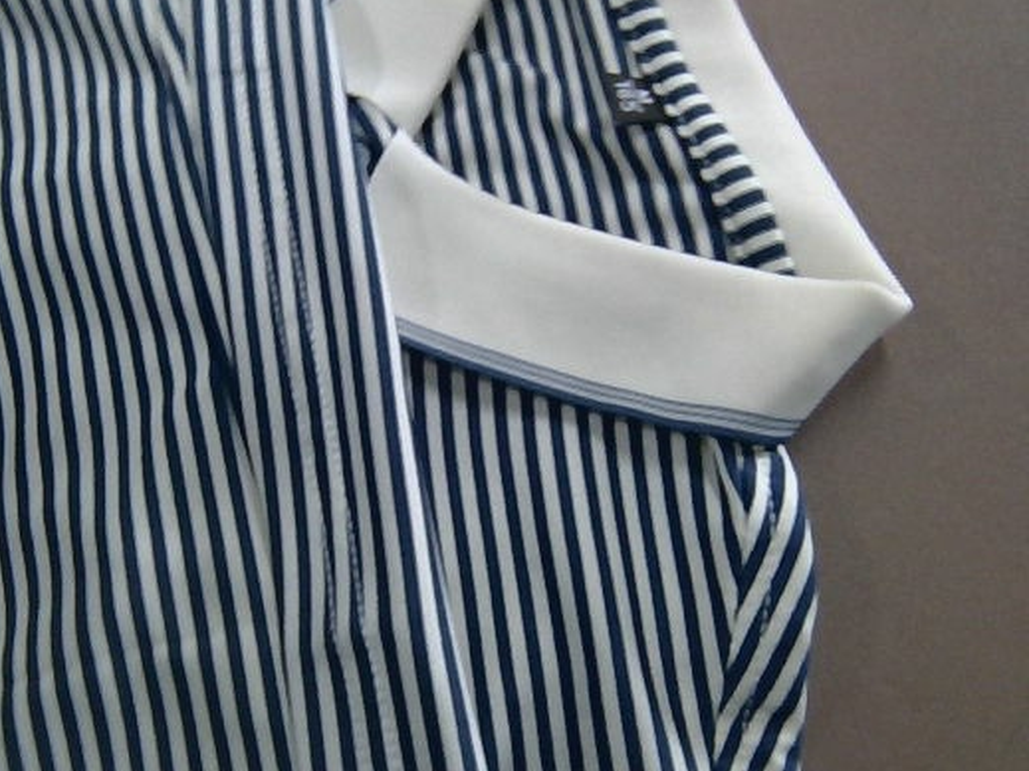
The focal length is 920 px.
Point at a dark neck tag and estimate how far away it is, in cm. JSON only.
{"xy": [635, 104], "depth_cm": 22.3}
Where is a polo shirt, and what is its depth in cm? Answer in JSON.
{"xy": [264, 553], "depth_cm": 20.4}
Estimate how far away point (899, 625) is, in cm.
19.2
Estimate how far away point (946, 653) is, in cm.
19.0
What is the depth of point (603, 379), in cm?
20.7
